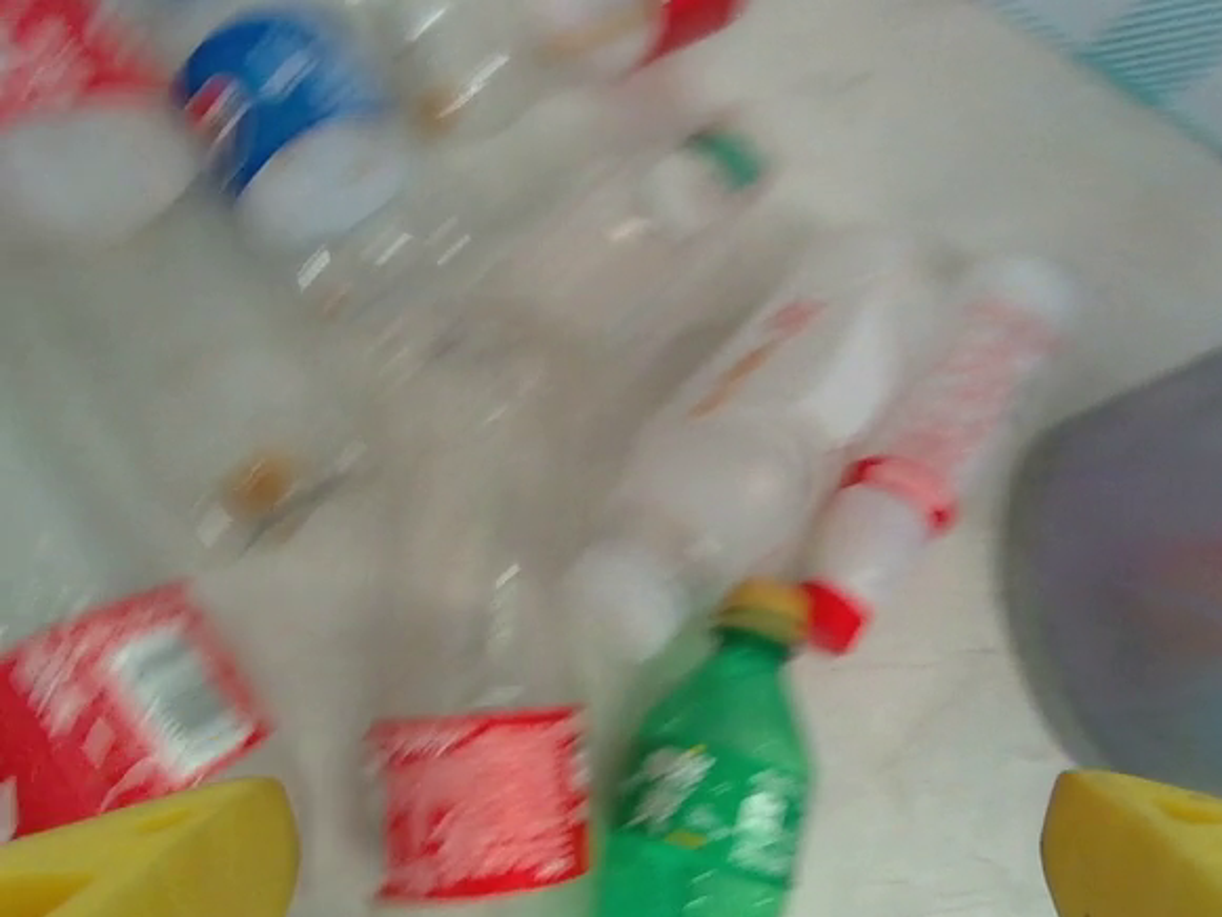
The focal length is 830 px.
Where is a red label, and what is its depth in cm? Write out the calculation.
Pixel: (484, 789)
Endpoints: (385, 812), (586, 796)
Span in the image = sqrt((586 - 385)^2 + (812 - 796)^2) = 202 px
Physical span ≈ 5.3 cm
Distance = focal length * physical span / span in the image = 830 * 5.3 / 202 = 21.8 cm
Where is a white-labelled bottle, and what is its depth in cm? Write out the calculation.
Pixel: (722, 484)
Endpoints: (677, 393), (822, 487)
Span in the image = sqrt((822 - 677)^2 + (487 - 393)^2) = 173 px
Physical span ≈ 6.0 cm
Distance = focal length * physical span / span in the image = 830 * 6.0 / 173 = 28.8 cm
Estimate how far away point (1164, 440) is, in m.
0.34
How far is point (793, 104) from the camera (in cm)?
41.9
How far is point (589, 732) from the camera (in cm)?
28.8
